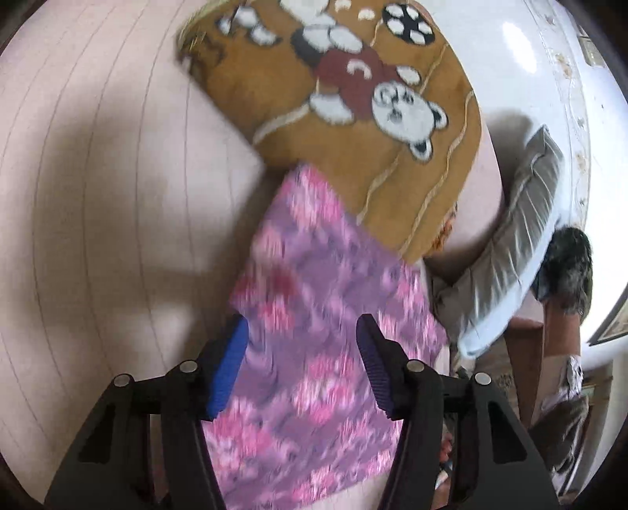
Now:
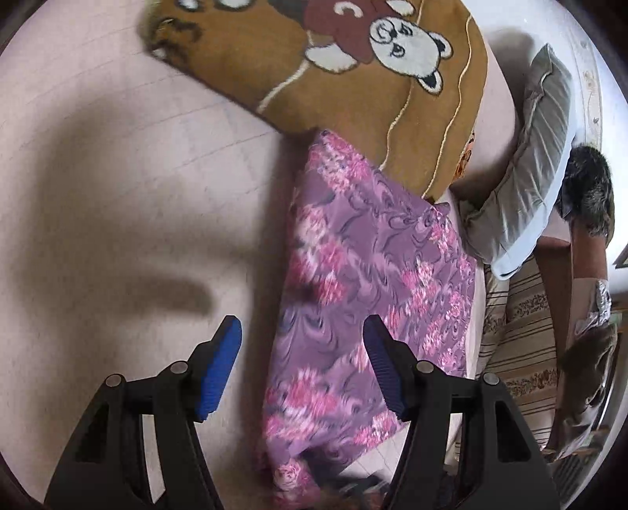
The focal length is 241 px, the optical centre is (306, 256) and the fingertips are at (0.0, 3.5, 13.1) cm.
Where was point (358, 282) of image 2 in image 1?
[310, 320]
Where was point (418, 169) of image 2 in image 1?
[393, 230]
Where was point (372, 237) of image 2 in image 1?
[332, 278]
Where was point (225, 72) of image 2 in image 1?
[234, 97]
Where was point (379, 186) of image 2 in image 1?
[347, 231]
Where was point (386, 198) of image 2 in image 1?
[352, 245]
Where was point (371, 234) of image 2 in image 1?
[330, 275]
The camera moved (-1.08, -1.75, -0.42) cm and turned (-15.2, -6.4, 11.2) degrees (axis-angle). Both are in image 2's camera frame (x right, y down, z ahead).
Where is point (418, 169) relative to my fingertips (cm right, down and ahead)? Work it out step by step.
In image 1: (393, 230)
Lens distortion: too large to triangulate
Estimated depth ≈ 22.9 cm
Right of the camera ≈ 12.2 cm
Down from the camera ≈ -9.5 cm
From the fingertips = (right, down, depth) − fingertips = (12.2, -9.5, 22.9) − (0.0, 3.5, 13.1) = (12.2, -13.0, 9.8) cm
Is that point where the fingertips would close? no
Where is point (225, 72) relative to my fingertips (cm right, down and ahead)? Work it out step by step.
In image 1: (234, 97)
Lens distortion: too large to triangulate
Estimated depth ≈ 13.4 cm
Right of the camera ≈ -6.1 cm
Down from the camera ≈ -13.9 cm
From the fingertips = (right, down, depth) − fingertips = (-6.1, -13.9, 13.4) − (0.0, 3.5, 13.1) = (-6.1, -17.4, 0.3) cm
Is that point where the fingertips would close? no
